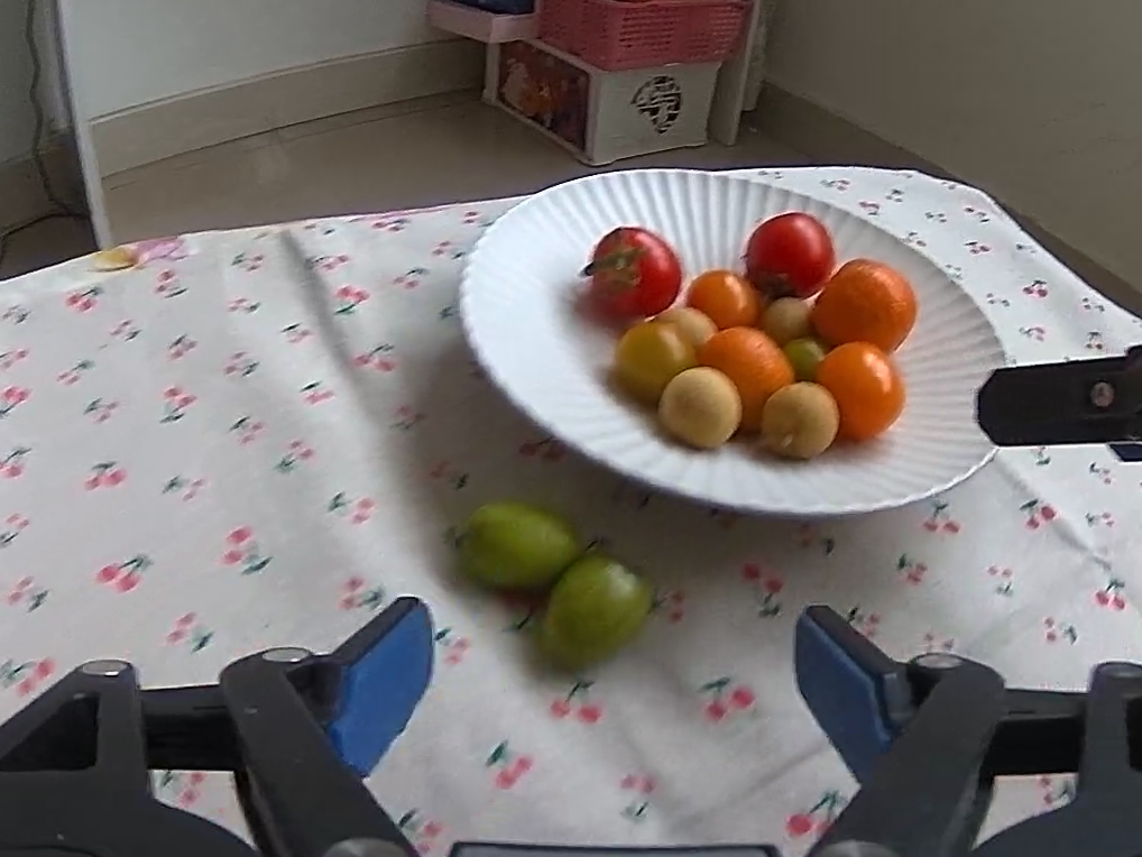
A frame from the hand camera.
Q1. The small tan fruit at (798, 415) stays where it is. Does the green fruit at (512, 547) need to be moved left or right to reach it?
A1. right

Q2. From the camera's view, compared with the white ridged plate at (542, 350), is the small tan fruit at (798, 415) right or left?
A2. right

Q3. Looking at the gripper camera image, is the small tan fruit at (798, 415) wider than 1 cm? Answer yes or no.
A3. yes

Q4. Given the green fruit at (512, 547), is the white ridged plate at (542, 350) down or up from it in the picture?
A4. up

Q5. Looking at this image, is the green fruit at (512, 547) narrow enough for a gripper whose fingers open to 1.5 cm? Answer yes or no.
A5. no

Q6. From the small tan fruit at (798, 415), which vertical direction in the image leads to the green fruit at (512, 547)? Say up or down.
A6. down

